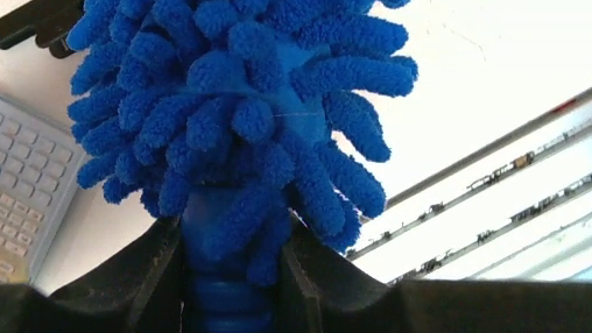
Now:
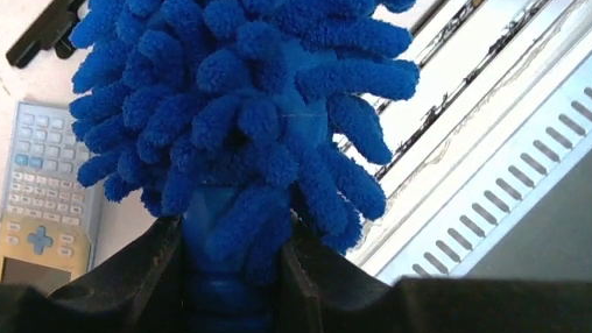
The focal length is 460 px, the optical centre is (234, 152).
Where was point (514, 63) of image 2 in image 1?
[530, 241]
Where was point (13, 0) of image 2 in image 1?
out of view
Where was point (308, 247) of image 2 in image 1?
on the gripper
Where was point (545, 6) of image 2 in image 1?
[581, 196]
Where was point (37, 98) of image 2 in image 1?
[14, 93]
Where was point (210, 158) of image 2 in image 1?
moved
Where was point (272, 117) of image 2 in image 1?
moved
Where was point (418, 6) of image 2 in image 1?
[461, 148]
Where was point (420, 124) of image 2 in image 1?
[418, 268]
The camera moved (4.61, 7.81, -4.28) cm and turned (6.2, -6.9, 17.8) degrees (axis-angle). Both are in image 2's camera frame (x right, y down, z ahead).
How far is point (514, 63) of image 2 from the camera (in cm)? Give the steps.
Match in image 1: (530, 241)
Lens distortion: small
With the camera's turn undone = (530, 241) rotated by (-6.2, 6.9, -17.8) degrees = (644, 188)
Shift in x = 644 - 514 = 130 px
Pixels from centre = 644 - 234 = 410 px
Depth = (focal length · move right - pixels from centre · move ahead) / shift = (460 · 4.61 - 410 · (-4.28)) / 130 = (2120.6 - (-1754.8)) / 130 = 3875.4 / 130 = 29.8 cm
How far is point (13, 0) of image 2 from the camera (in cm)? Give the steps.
Match in image 1: out of view, so can't triangulate
Depth ≈ 37.8 cm
